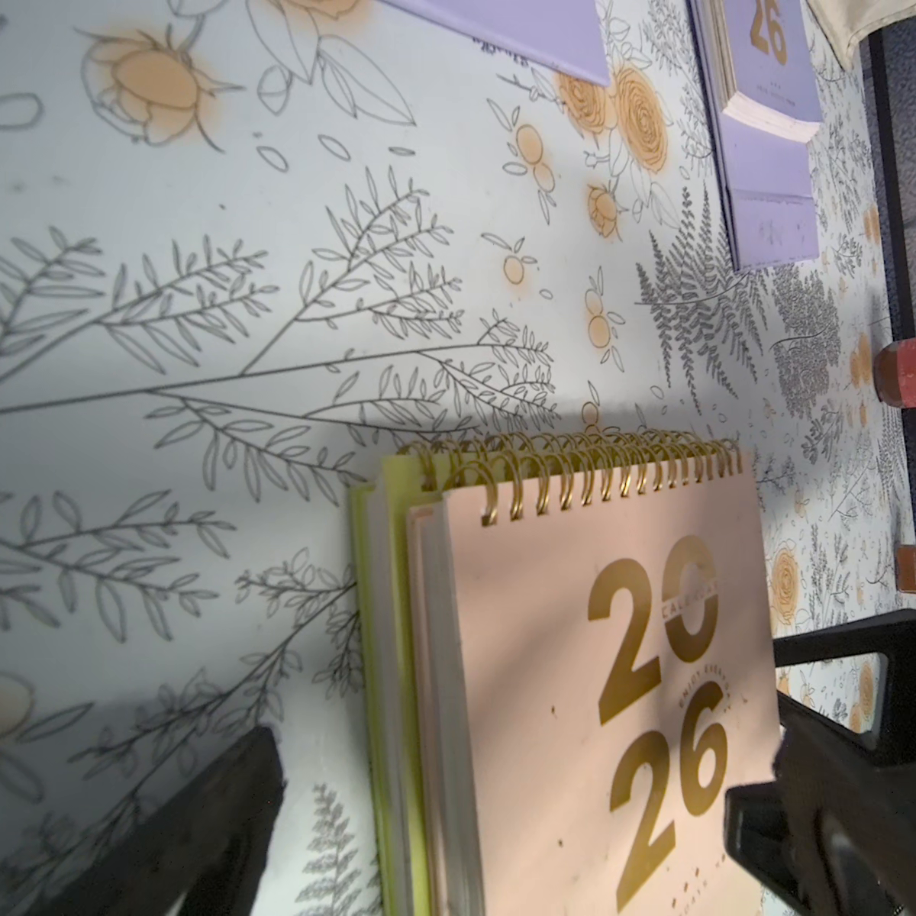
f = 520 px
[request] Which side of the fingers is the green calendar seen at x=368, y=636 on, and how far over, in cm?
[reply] Left by 3.5 cm.
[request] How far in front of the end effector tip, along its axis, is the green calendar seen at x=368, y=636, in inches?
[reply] About 0.9 in.
